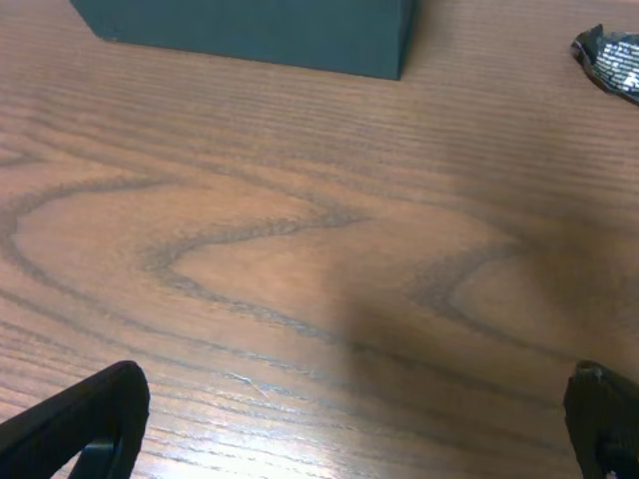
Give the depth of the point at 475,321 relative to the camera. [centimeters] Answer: 19.5 centimeters
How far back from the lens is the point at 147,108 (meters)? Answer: 0.268 meters
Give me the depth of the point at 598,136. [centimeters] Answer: 22.2 centimeters
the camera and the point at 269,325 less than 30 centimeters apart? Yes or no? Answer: Yes
